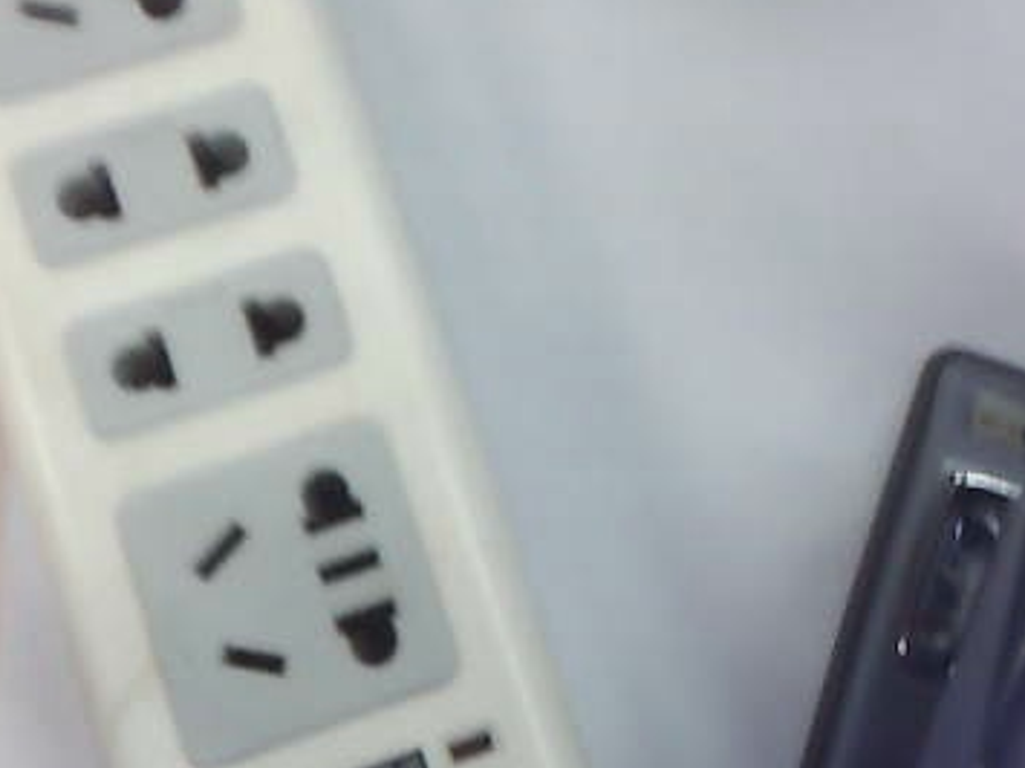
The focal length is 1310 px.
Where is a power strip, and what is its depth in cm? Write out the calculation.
Position in the image: (321, 697)
Edge pixels: (33, 494), (442, 360)
Span in pixels = √((442 - 33)² + (494 - 360)²) = 430 px
Real span ≈ 5.3 cm
Distance from the camera = focal length × real span / span in pixels = 1310 × 5.3 / 430 = 16.1 cm
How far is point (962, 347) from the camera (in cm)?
20.4
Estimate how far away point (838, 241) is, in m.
0.207
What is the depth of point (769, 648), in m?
0.196
